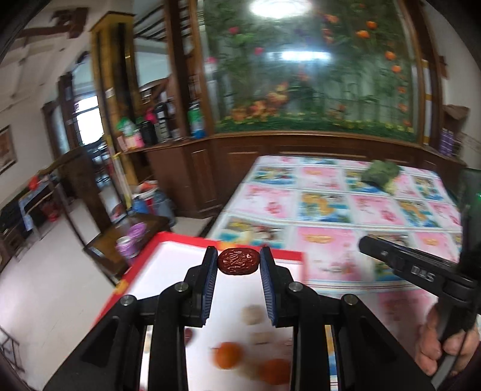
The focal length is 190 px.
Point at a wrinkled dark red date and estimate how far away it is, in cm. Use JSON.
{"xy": [233, 261], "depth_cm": 11.2}
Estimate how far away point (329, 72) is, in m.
0.938
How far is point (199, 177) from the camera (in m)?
1.519
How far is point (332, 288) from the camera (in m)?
0.226
